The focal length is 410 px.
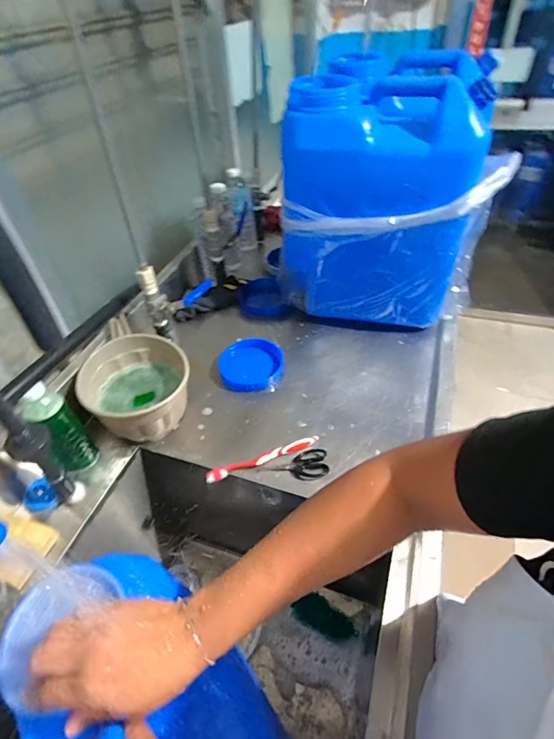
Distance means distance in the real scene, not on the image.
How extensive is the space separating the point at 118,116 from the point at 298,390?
39.96 inches

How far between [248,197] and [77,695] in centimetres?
98.8

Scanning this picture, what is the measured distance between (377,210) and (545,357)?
1.560 metres

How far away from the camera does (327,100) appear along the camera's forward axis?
23.71 inches

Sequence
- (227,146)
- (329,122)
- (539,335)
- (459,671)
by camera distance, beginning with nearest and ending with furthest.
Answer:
1. (459,671)
2. (329,122)
3. (227,146)
4. (539,335)

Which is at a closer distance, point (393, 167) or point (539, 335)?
point (393, 167)

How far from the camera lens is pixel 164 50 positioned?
104.1cm

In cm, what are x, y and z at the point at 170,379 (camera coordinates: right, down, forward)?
(-18.1, 1.7, 69.2)

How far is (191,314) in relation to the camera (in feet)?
2.926

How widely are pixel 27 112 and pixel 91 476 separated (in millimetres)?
683

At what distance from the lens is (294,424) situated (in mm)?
692

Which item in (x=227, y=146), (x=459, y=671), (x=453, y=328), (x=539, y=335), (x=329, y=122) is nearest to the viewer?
(x=459, y=671)

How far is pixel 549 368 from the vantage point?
177.8cm

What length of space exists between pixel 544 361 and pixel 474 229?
1396 millimetres

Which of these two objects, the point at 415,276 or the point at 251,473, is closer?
the point at 251,473

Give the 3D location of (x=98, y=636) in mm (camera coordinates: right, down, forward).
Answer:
(-138, 206, 313)

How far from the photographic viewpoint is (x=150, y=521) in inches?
29.38

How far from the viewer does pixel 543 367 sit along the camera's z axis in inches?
70.42

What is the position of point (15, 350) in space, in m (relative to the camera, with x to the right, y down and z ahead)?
(-0.463, -0.034, 0.719)

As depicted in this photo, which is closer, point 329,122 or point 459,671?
point 459,671

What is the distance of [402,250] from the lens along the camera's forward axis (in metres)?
0.702

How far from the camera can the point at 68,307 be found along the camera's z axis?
728 mm

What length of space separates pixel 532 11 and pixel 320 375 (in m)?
1.879
